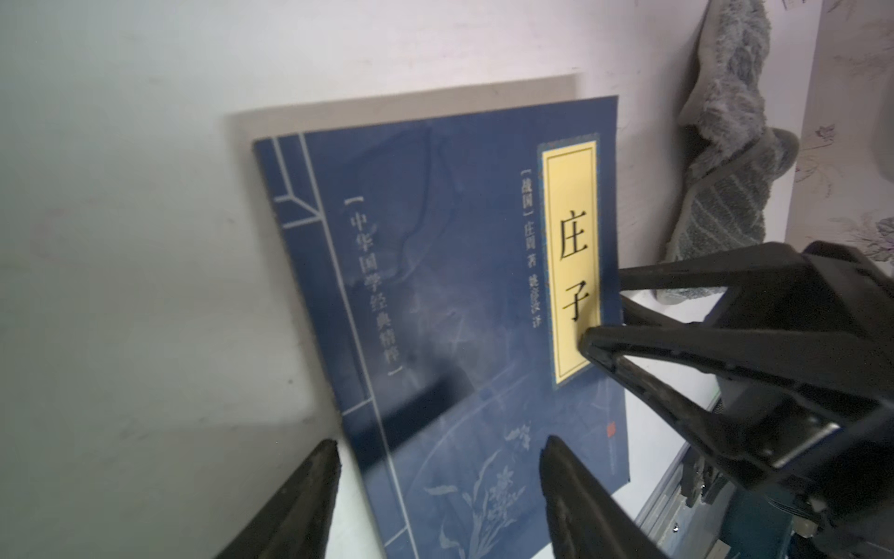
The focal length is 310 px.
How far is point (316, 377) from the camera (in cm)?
9.0
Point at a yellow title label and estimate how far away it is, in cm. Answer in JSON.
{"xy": [569, 164], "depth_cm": 12.0}
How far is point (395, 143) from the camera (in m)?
0.086
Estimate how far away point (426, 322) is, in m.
0.103
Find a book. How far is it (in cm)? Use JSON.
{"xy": [448, 220], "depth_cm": 9.9}
